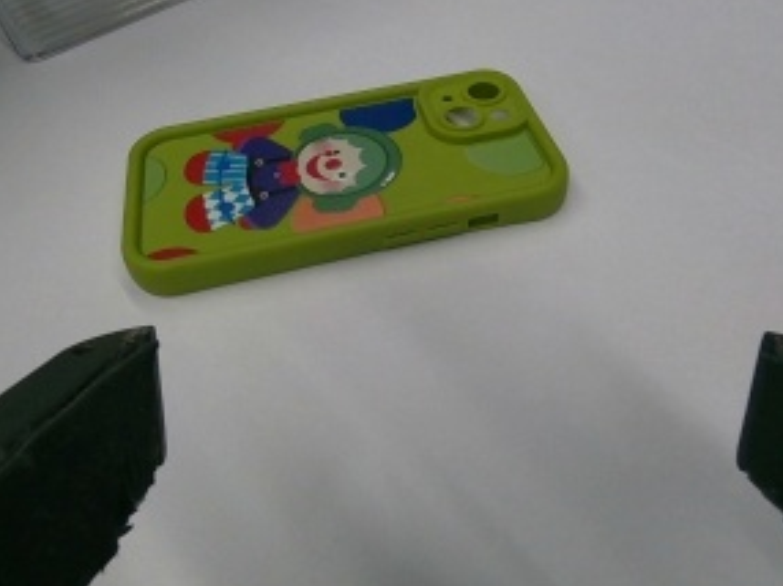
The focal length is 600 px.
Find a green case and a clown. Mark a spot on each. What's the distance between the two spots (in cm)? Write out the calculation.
Green case: pixel (272, 190), depth ≈ 20.5 cm
Clown: pixel (340, 168), depth ≈ 21.0 cm
Offset in the image plane ≈ 2.5 cm
Depth offset = 21.0 - 20.5 = 0.5 cm
Straight-line distance = sqrt(offset in the image plane^2 + depth offset^2) = sqrt(2.5^2 + 0.5^2) = 2.5 cm
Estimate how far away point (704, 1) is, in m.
0.285
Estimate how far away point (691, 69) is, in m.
0.252
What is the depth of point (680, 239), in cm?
19.5
